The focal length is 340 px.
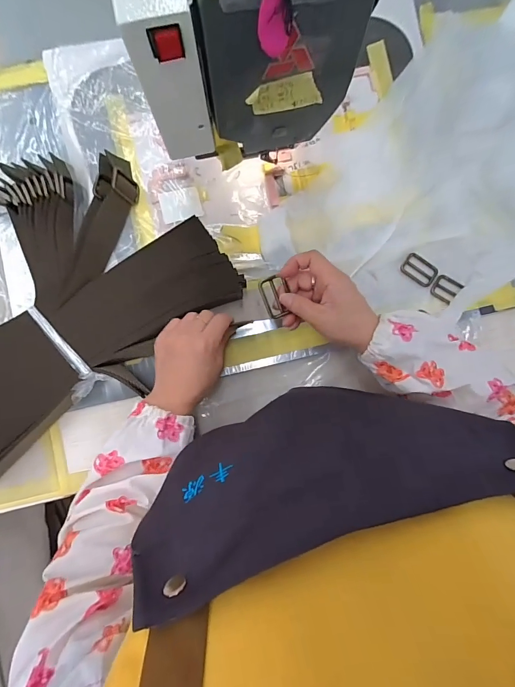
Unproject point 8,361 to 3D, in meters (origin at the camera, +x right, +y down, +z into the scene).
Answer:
(-0.280, 0.020, 0.384)

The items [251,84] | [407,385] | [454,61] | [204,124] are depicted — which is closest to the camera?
[251,84]

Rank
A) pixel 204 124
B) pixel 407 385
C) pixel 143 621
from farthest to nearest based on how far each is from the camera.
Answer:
pixel 407 385
pixel 204 124
pixel 143 621

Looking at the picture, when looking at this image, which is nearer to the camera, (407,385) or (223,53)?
(223,53)

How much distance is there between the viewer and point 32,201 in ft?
1.280

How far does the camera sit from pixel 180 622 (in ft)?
0.547

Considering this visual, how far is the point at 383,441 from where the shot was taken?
0.737 feet

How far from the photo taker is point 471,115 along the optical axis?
40.7 centimetres

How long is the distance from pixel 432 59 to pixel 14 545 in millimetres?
1035

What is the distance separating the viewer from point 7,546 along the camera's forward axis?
0.639 meters

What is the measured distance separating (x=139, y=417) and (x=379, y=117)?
464 mm

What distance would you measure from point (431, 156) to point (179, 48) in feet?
1.118

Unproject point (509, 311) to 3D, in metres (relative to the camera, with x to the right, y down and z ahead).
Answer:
(0.322, -0.042, 0.436)

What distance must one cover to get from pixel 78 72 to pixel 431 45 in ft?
1.485

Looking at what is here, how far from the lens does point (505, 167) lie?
39.8 centimetres

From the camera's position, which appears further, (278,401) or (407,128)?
(407,128)

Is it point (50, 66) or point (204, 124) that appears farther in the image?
point (50, 66)

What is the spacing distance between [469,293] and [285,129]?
28.8 cm

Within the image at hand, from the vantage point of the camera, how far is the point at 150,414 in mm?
331

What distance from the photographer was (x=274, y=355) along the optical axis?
1.396 ft

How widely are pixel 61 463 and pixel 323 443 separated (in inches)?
13.53

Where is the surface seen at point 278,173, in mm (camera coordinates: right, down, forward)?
(27, -216, 434)

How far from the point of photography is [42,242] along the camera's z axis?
1.278ft
